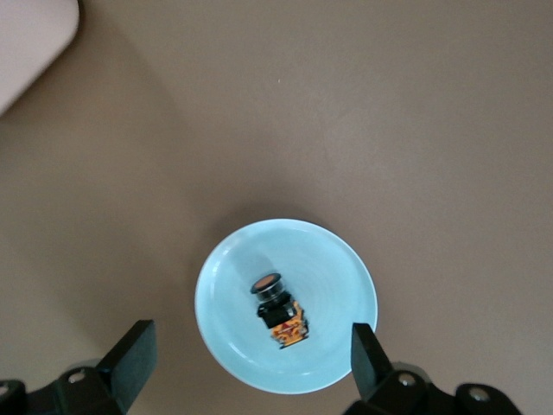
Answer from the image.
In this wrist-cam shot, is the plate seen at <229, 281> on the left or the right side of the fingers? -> Left.
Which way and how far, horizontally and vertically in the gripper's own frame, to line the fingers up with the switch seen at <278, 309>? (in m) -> Right by 0.012 meters and down by 0.055 meters.
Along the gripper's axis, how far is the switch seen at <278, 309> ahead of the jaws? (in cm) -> About 15.4 centimeters.
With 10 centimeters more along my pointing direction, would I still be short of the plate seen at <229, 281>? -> Yes.
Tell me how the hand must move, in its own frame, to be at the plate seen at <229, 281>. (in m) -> Left by 0.038 meters, down by 0.036 meters and forward by 0.178 meters.
